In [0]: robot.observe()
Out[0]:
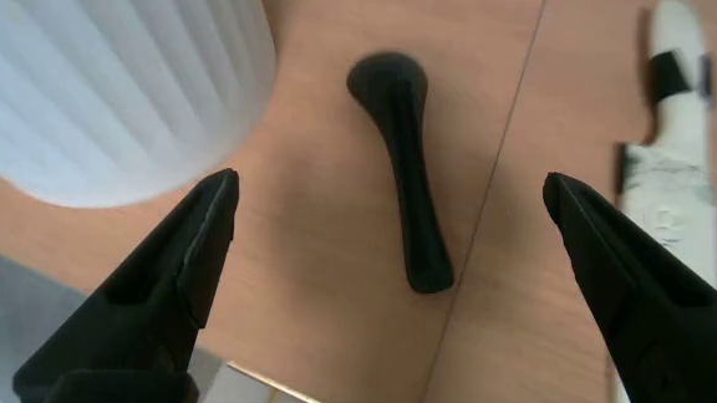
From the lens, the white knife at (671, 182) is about 22.0 centimetres away.
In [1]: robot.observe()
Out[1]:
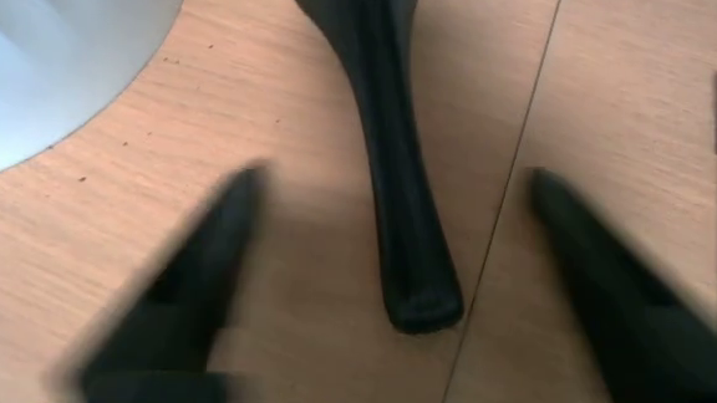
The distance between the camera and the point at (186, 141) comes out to 14.2 centimetres.
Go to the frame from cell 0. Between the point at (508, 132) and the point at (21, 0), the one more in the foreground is the point at (21, 0).
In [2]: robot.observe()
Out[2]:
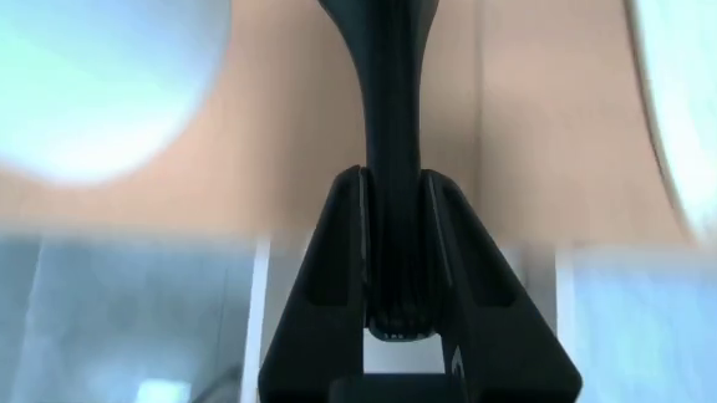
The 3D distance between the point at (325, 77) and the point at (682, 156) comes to 17.5 centimetres.
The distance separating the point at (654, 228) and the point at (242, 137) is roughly 20.3 centimetres.
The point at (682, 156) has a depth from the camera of 17.6 centimetres.
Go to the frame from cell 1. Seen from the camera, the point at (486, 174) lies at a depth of 13.5 centimetres.
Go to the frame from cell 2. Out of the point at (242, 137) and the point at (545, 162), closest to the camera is the point at (545, 162).
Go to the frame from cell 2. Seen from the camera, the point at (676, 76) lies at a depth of 18.2 centimetres.
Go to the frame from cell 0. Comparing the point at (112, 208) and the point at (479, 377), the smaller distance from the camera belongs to the point at (479, 377).
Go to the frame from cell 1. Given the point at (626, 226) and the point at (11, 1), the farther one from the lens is the point at (626, 226).
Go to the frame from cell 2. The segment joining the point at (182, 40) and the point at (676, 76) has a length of 23.6 centimetres.
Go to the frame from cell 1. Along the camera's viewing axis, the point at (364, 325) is 12.5 centimetres out.
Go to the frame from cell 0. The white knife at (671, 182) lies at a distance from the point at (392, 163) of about 15.4 centimetres.
